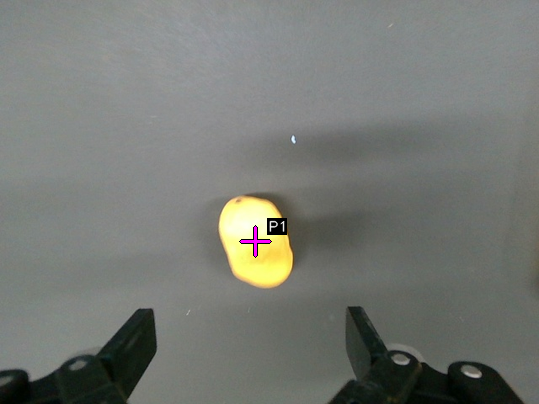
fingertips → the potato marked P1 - 0.11 m.
